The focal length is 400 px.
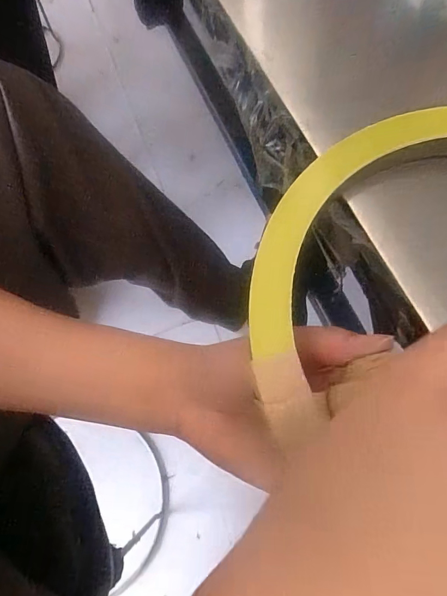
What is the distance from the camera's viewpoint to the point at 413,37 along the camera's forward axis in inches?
13.08

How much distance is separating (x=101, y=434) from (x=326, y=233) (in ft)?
2.823

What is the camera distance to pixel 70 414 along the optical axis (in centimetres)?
24.1

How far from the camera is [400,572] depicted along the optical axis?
12.2 cm

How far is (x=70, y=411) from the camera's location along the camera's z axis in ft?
0.786

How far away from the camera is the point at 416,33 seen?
0.328 meters

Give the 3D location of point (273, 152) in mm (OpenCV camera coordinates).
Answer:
(37, -108, 296)

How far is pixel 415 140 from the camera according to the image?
0.666 feet

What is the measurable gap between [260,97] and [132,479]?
87.5 cm

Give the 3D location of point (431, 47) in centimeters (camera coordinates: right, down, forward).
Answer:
(17.3, -21.0, 33.4)

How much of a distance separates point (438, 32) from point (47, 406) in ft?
1.313

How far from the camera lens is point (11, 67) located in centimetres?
35.1

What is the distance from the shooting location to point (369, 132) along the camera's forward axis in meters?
0.203

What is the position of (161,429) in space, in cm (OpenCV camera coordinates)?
(-3.7, 7.6, 23.6)

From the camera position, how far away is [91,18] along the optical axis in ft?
4.222

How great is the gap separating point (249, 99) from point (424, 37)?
0.161 m
